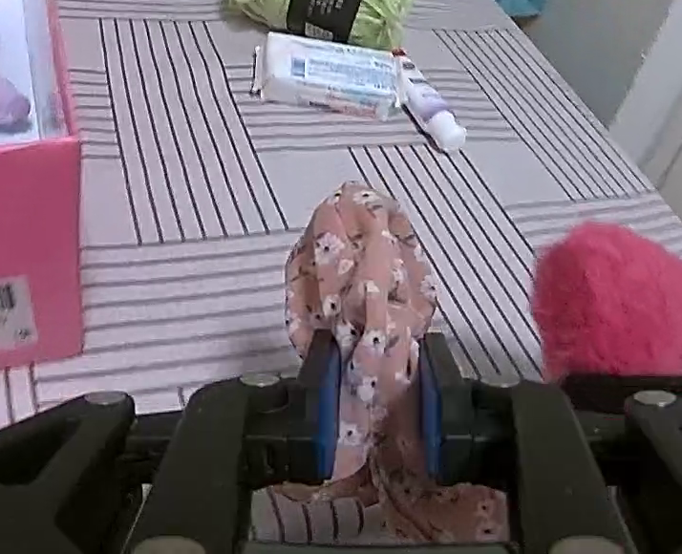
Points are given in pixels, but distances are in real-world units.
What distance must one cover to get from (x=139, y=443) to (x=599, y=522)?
0.203 feet

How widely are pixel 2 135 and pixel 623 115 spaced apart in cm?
73.7

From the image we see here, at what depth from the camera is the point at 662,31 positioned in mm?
731

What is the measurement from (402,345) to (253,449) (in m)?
0.05

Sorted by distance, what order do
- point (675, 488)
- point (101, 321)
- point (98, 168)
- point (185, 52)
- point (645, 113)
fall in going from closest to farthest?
point (675, 488), point (101, 321), point (98, 168), point (185, 52), point (645, 113)

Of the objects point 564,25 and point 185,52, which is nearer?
point 185,52

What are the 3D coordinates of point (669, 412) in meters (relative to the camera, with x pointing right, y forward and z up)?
(0.047, 0.094, -0.021)

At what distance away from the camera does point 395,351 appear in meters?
0.14

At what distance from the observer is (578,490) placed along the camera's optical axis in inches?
2.92

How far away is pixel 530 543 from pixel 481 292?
0.28 metres

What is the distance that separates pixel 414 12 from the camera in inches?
21.01

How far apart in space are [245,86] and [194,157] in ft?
0.24

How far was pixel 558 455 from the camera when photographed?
83 millimetres

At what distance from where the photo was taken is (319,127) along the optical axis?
0.40 metres

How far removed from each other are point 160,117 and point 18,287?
0.18 m

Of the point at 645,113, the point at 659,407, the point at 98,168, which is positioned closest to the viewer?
the point at 659,407

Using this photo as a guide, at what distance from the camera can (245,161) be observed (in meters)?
0.37

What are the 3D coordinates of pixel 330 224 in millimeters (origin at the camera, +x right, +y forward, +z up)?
(-2, 167, 12)

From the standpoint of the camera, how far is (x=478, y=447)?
0.337 ft

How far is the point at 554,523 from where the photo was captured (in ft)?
0.22

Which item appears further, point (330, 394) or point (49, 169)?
point (49, 169)

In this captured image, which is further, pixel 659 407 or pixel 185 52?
pixel 185 52

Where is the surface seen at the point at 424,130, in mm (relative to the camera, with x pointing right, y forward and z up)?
(51, 425, 89)
